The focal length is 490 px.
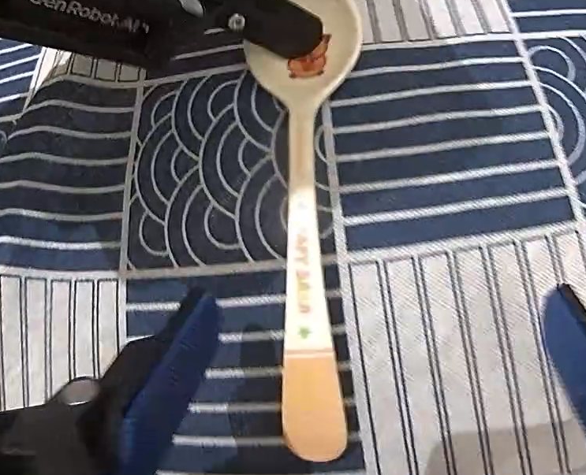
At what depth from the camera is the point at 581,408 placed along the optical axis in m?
0.08

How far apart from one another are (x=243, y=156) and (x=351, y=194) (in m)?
0.04

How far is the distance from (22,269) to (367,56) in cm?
15.1

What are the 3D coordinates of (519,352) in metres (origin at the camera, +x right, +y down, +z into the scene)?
(0.062, 0.034, 0.124)

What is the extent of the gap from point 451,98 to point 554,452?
11.8 cm

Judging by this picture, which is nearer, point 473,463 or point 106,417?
point 106,417

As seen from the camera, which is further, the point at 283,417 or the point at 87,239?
the point at 87,239

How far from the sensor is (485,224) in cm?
13.7

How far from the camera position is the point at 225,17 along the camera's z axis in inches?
5.08

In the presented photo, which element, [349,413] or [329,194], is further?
[329,194]

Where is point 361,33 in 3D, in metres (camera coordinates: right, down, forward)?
(0.022, -0.069, 0.153)

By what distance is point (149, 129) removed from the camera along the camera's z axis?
0.17m

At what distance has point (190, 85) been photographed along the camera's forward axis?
0.18m

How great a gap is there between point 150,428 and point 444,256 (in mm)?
95

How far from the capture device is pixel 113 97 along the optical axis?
18.1 centimetres

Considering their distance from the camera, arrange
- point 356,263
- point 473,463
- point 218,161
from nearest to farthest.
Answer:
point 473,463, point 356,263, point 218,161

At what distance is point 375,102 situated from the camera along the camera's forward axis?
0.16 m

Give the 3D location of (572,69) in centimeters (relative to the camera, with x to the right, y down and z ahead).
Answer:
(9.9, -5.9, 14.5)

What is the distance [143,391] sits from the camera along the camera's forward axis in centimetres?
8.2

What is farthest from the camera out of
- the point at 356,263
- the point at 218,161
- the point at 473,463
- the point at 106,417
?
the point at 218,161

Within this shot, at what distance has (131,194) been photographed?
0.546 ft

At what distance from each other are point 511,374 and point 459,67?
0.343 ft
